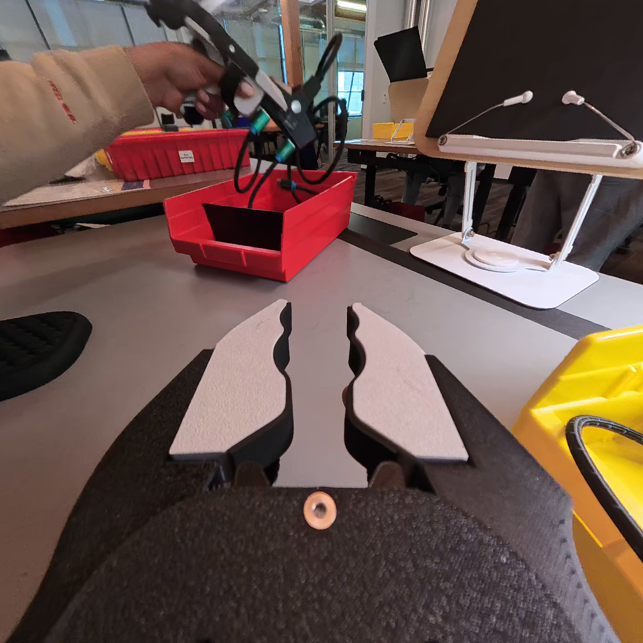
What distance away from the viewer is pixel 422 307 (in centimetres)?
34.0

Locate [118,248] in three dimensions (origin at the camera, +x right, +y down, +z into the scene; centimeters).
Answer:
(-40.2, -14.4, 53.3)

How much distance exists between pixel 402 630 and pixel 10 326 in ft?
1.473

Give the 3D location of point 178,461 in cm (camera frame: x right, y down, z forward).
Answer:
(-3.2, 3.2, 6.1)

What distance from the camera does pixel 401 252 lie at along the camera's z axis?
0.470 meters

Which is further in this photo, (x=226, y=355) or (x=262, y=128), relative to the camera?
(x=262, y=128)

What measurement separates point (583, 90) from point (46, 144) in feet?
1.835

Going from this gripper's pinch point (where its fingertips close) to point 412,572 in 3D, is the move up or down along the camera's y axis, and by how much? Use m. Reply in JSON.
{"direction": "down", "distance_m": 0.048}

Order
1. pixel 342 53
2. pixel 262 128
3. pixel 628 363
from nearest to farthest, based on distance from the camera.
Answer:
pixel 628 363 → pixel 262 128 → pixel 342 53

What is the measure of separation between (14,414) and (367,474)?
0.302m

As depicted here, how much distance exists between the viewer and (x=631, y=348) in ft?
0.467

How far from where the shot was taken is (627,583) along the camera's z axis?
0.119 meters

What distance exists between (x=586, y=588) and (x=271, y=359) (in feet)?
0.268

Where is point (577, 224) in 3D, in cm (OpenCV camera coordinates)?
(31.3, -11.9, 33.1)

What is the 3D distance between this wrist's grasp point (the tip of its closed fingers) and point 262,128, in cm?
39.9

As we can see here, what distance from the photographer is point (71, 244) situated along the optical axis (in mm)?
556

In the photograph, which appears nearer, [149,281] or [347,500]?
[347,500]

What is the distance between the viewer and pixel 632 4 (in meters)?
0.243

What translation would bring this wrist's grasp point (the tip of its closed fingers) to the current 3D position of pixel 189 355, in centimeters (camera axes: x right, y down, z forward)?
(-13.9, 4.4, 14.1)

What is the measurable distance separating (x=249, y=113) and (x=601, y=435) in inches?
20.60

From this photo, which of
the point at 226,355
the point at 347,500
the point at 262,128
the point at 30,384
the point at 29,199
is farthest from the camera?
the point at 29,199

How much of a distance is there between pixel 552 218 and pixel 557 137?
1.097 metres

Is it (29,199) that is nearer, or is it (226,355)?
(226,355)

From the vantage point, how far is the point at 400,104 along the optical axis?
1836 mm

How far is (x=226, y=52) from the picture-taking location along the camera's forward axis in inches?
13.29

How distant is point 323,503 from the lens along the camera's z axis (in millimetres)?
51

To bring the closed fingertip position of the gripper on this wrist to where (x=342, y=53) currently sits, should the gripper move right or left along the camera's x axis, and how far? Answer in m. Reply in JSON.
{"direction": "right", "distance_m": 0.377}
